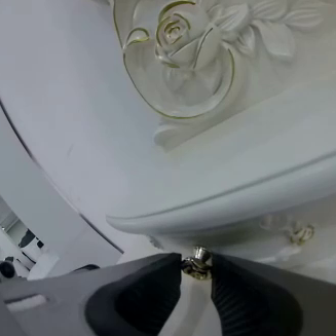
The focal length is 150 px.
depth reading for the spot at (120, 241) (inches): 30.9
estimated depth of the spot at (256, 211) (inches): 1.7
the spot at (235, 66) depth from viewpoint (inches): 4.8
